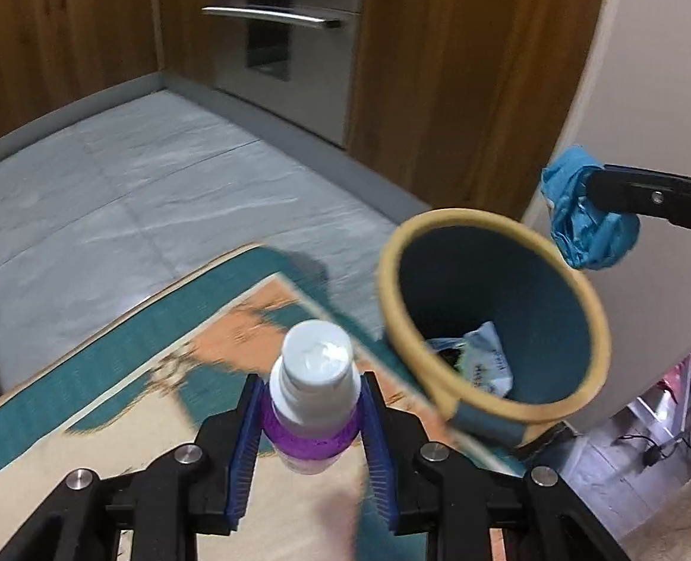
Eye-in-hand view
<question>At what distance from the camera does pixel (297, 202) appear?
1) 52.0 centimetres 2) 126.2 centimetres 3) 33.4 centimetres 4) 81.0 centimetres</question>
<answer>4</answer>
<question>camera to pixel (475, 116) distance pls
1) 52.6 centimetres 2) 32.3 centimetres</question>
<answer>1</answer>
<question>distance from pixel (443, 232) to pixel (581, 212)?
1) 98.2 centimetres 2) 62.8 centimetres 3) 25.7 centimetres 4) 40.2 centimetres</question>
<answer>3</answer>
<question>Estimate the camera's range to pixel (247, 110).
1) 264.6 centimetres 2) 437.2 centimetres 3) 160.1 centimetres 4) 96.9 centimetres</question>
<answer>4</answer>
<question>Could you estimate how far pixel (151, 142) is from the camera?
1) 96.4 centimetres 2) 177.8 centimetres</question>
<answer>1</answer>
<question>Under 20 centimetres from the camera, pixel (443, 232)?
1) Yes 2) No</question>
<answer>2</answer>
